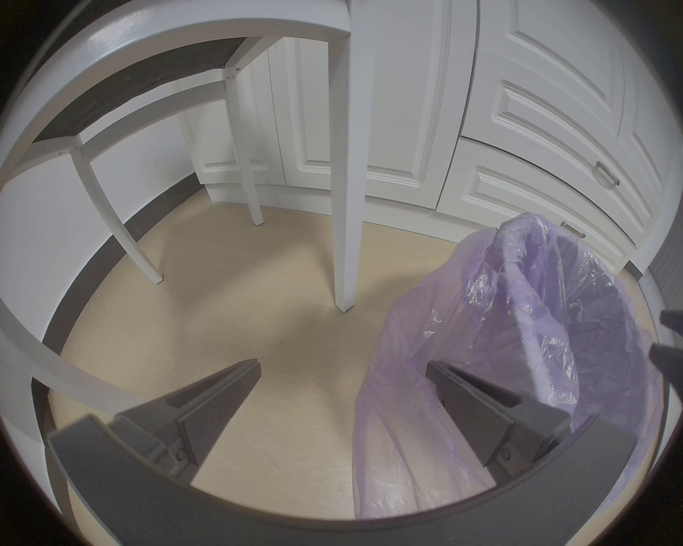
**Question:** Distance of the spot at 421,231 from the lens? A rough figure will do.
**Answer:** The camera is 47 cm from the spot at 421,231.

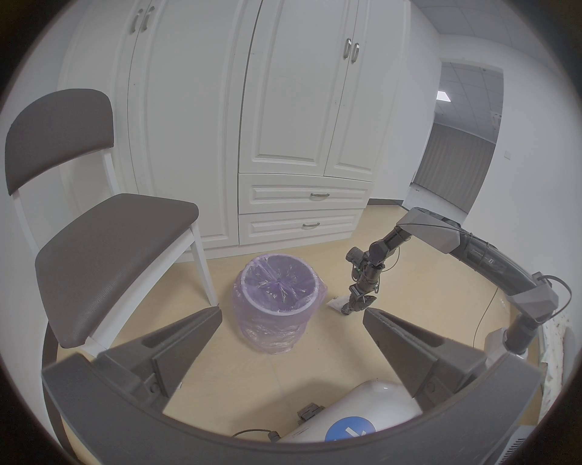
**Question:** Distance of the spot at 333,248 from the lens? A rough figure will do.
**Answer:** The camera is 101 cm from the spot at 333,248.

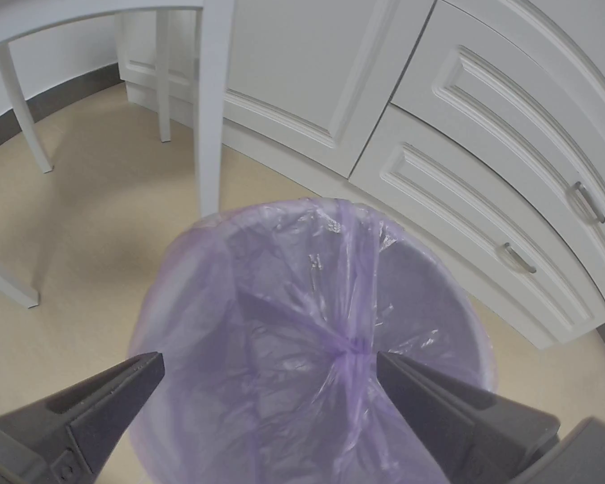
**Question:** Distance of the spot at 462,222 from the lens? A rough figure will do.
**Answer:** The camera is 43 cm from the spot at 462,222.

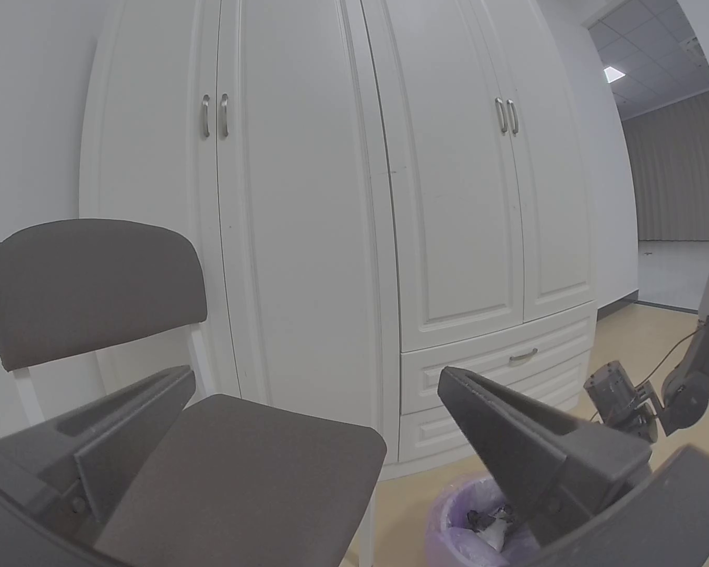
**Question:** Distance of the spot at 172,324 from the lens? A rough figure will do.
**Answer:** The camera is 43 cm from the spot at 172,324.

